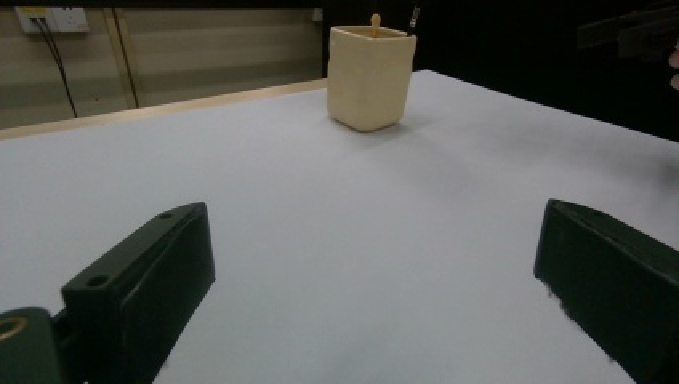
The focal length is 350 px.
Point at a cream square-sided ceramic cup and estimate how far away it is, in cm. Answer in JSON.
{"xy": [370, 60], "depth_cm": 37.6}
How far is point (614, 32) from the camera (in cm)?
36.2
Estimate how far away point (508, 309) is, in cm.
21.4
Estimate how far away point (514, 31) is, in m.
0.911
